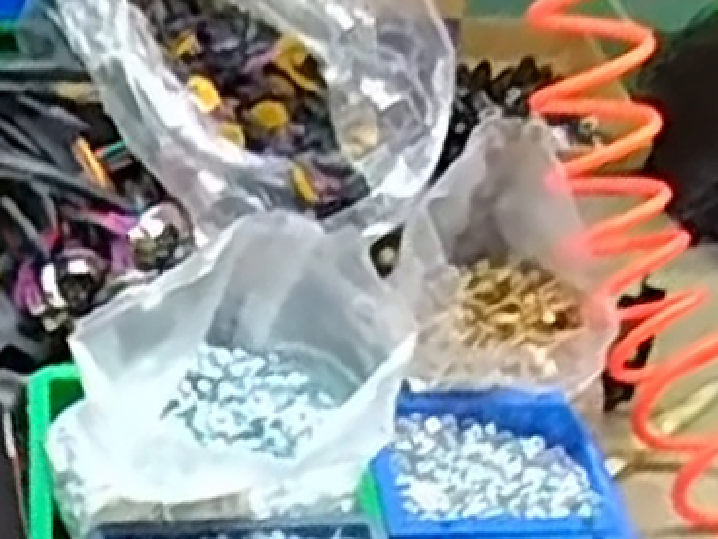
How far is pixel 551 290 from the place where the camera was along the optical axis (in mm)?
944

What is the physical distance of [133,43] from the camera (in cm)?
93.0

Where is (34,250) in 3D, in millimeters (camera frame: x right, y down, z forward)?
(-190, -12, 875)

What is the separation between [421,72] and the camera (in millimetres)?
1006

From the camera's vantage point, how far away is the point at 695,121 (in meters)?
1.11

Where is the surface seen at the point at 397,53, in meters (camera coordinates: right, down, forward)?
(0.023, -0.139, 1.010)

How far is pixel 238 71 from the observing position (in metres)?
1.02

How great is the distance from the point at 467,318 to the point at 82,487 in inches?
11.57

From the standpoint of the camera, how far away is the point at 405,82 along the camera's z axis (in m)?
1.00

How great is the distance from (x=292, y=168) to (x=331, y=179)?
0.141ft

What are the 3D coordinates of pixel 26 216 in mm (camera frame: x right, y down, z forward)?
(-194, -32, 875)

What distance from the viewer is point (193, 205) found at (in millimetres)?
928

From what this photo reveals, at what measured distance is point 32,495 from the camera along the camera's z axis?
0.73 m

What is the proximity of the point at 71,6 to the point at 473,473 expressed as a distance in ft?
1.24

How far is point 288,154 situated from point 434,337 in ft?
0.52

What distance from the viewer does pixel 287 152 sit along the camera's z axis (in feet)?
3.24
